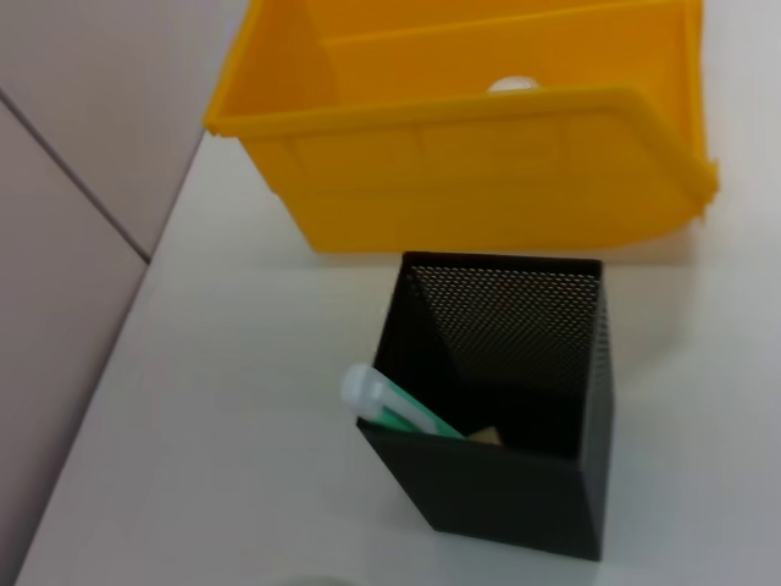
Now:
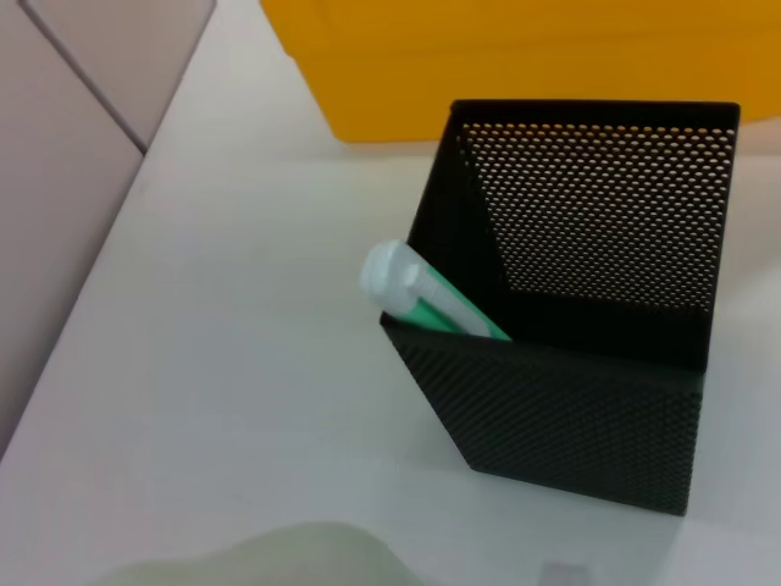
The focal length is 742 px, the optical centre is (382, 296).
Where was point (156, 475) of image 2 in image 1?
[169, 546]
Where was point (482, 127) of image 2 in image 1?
[426, 269]
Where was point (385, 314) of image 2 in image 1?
[359, 418]
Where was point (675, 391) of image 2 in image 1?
[564, 470]
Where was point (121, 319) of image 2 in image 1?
[132, 411]
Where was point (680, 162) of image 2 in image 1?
[571, 295]
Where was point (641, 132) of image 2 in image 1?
[539, 276]
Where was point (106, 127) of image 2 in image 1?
[117, 246]
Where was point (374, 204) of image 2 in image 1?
[346, 306]
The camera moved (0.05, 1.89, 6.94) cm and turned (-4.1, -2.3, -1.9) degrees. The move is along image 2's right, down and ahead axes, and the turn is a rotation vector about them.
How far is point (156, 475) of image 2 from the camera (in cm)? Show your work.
Match in image 1: (169, 546)
Lens distortion: small
With the camera's turn undone = (169, 546) rotated by (4.1, 2.3, 1.9) degrees = (198, 479)
Parallax in x = 198 − 156 = 42 px
Pixels from centre = 198 − 382 = -184 px
Depth = (focal length × move right − pixels from centre × move ahead) ÷ parallax = (742 × 0.05 − (-184) × 6.94) ÷ 42 = (37.1 − (-1276.96)) ÷ 42 = 1314.06 ÷ 42 = 31.3 cm
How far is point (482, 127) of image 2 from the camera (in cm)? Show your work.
Match in image 1: (426, 269)
Lens distortion: small
With the camera's turn undone = (426, 269) rotated by (4.1, 2.3, 1.9) degrees = (458, 217)
Parallax in y = 217 − 127 = 90 px
Pixels from centre = 217 − 296 = -79 px
Depth = (focal length × move down − pixels from centre × move ahead) ÷ parallax = (742 × 1.89 − (-79) × 6.94) ÷ 90 = (1402.38 − (-548.26)) ÷ 90 = 1950.64 ÷ 90 = 21.7 cm
